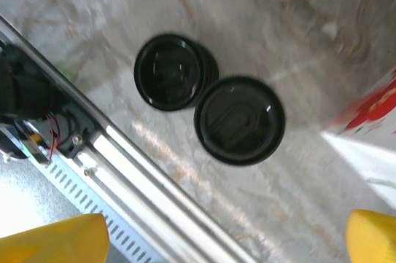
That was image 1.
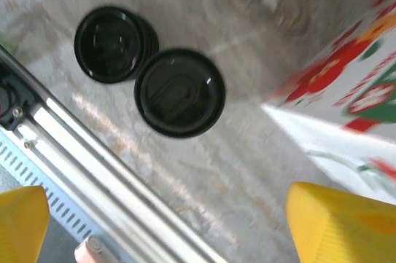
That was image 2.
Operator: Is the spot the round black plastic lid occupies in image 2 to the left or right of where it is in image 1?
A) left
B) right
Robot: A
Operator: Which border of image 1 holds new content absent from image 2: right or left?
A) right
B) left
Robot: B
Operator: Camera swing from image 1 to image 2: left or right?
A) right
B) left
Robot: A
